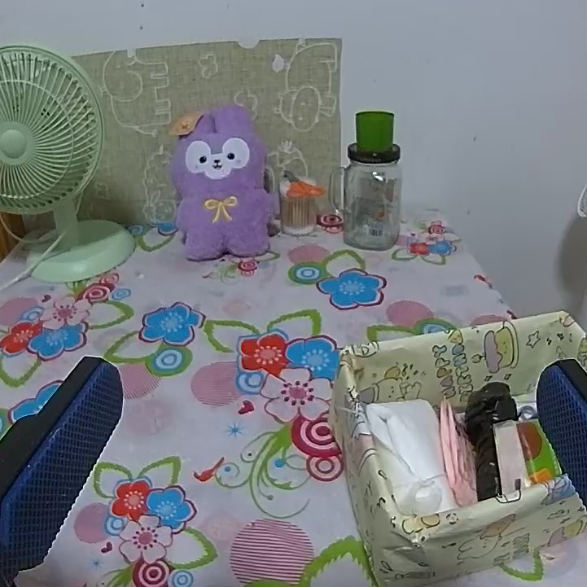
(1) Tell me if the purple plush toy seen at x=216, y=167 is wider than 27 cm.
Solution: No
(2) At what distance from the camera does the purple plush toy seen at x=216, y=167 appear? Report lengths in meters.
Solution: 0.682 m
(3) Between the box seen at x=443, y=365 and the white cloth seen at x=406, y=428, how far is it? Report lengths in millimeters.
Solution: 96 mm
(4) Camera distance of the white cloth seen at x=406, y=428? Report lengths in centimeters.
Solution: 28.1 cm
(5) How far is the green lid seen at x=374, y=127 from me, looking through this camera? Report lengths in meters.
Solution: 0.650 m
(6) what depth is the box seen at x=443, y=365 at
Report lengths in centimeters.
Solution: 36.7 cm
